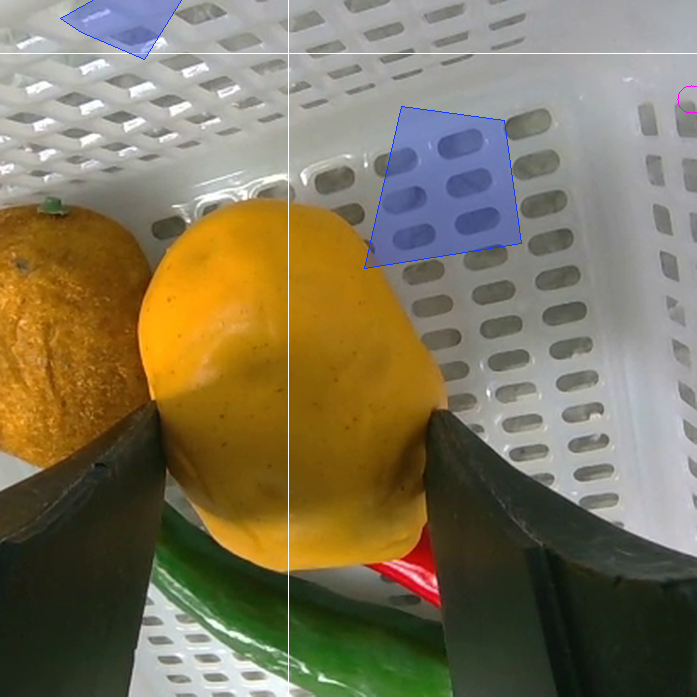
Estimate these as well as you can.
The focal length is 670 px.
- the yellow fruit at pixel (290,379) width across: 5.7 cm
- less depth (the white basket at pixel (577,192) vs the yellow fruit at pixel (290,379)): The yellow fruit
